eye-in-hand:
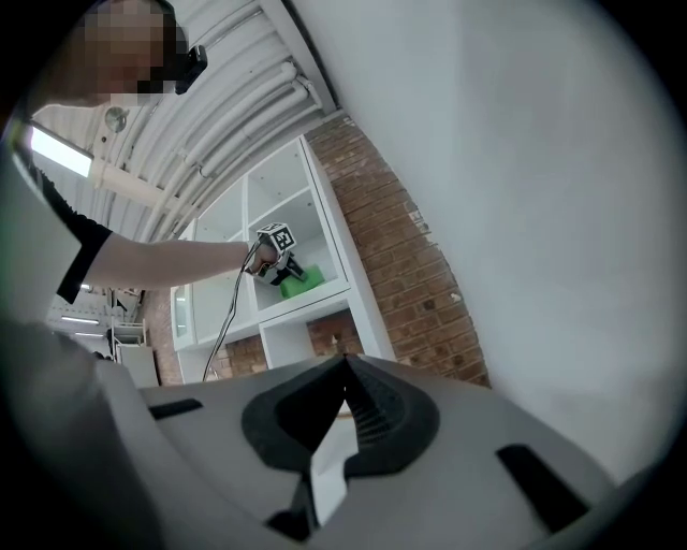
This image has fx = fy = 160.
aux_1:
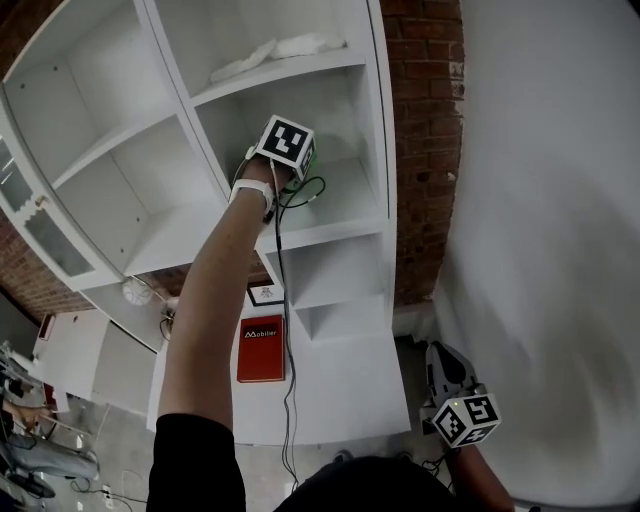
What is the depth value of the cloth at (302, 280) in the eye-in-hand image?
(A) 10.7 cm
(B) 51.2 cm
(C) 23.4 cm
B
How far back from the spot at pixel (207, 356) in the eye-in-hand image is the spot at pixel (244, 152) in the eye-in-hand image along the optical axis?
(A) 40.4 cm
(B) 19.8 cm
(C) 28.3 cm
C
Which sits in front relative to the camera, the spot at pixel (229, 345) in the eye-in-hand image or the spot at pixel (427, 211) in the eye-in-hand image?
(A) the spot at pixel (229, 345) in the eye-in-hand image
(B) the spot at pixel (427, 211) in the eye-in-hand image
B
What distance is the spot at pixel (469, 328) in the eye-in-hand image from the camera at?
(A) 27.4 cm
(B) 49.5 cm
B
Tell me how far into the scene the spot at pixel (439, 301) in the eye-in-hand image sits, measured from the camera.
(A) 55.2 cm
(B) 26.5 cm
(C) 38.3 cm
A
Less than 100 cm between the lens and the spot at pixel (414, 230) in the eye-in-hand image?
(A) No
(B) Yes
B
